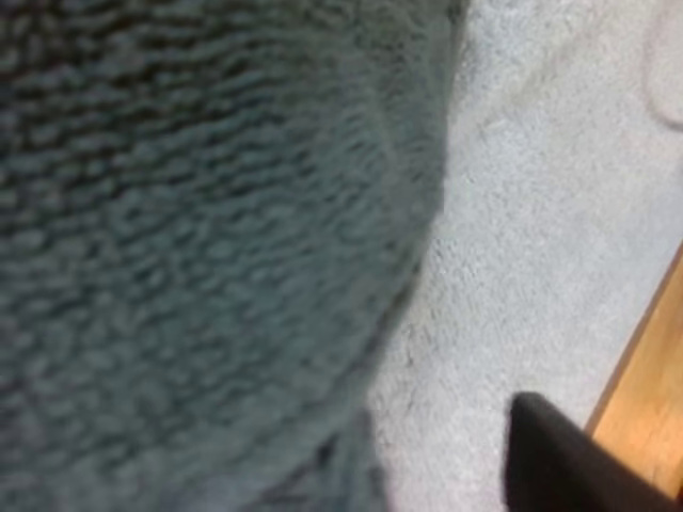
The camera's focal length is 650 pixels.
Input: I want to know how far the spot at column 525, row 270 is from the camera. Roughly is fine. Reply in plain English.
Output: I'd estimate 20cm.
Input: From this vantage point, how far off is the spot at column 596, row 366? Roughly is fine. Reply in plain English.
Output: About 25cm from the camera.
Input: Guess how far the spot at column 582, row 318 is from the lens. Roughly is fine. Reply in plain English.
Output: Close to 24cm.
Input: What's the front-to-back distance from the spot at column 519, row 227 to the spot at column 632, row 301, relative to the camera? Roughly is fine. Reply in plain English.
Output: Roughly 8cm.
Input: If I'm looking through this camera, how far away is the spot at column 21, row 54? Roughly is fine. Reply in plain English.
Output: Looks like 9cm.
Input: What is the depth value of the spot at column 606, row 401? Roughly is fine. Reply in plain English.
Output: It's about 26cm away.
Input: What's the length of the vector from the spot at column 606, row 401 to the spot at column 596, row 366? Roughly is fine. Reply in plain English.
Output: They're about 2cm apart.
